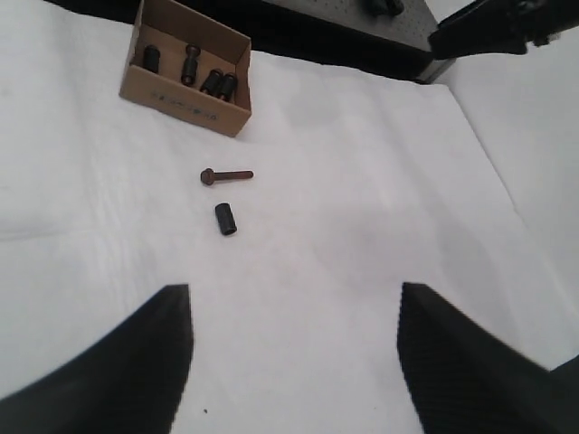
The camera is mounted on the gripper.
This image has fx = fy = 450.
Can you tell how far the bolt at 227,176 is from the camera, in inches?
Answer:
The depth is 21.3 in.
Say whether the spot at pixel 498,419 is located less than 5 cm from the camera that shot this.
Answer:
no
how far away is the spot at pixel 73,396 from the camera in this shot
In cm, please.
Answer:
It's about 6.8 cm away.
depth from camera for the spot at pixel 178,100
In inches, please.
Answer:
20.9 in or so.
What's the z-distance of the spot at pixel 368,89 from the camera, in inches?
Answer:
Maybe 32.9 in.
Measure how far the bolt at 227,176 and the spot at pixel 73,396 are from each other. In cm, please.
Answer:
Estimated: 47.7 cm.
